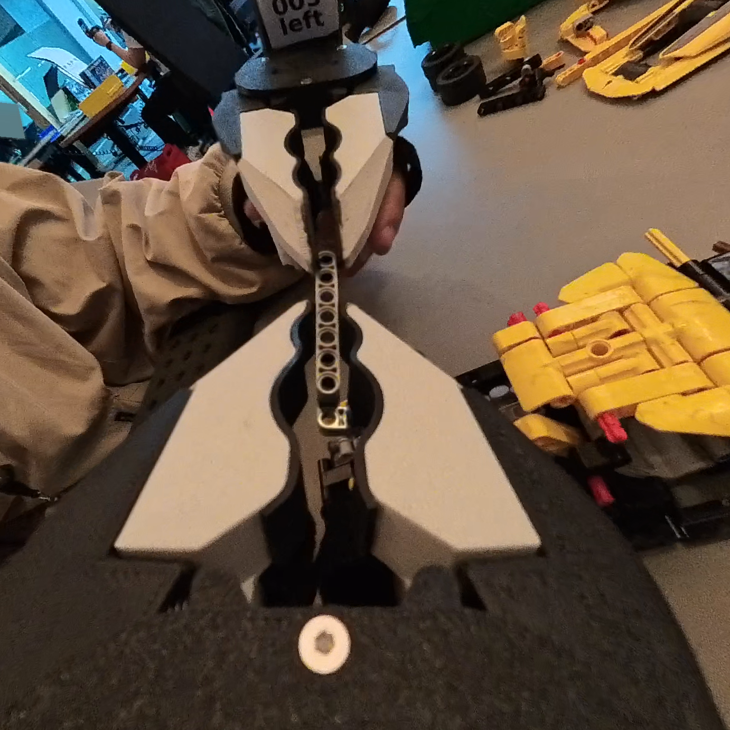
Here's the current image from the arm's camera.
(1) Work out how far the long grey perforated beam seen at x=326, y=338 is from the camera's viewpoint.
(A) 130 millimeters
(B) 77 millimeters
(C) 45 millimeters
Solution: A
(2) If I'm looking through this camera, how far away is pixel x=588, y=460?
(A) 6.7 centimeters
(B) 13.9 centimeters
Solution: B
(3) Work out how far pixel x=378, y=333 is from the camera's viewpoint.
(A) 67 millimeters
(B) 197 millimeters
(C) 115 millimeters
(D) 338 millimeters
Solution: C
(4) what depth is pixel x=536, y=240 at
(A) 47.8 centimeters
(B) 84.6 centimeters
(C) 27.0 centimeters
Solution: C
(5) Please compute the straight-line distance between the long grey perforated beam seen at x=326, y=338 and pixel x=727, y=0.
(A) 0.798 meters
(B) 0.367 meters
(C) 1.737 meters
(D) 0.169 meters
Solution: B
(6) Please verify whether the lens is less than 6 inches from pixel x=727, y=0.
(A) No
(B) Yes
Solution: A
